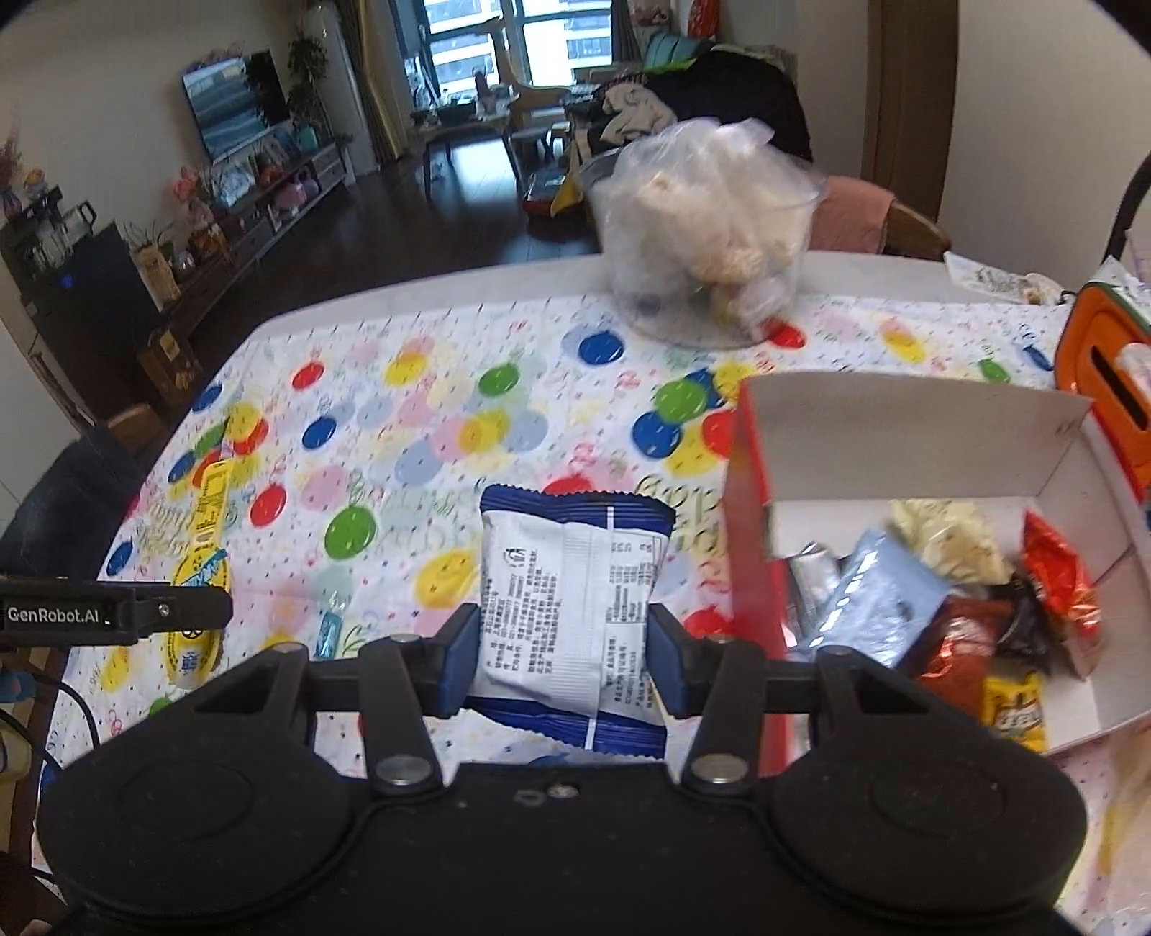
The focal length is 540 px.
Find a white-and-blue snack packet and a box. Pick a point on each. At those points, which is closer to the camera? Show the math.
White-and-blue snack packet: at (569, 564), depth ≈ 14.3 cm
Box: at (825, 446), depth ≈ 30.9 cm
Comparison: 14.3 < 30.9
Closer to the camera: white-and-blue snack packet
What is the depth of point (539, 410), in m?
0.449
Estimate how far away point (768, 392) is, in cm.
28.5
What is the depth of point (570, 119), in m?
2.184
